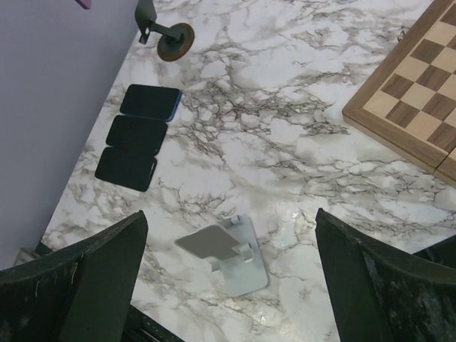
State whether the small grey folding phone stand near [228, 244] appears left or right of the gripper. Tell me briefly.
My answer: left.
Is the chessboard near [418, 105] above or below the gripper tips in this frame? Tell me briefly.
The chessboard near [418, 105] appears above the gripper tips in the frame.
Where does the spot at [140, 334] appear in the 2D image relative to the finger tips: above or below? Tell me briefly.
The spot at [140, 334] appears below the finger tips in the 2D image.
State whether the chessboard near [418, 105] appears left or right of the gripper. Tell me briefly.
My answer: right.
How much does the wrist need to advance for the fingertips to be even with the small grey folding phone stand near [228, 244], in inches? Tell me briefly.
4.0 in ahead.
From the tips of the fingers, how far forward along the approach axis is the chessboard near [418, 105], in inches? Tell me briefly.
9.3 in.
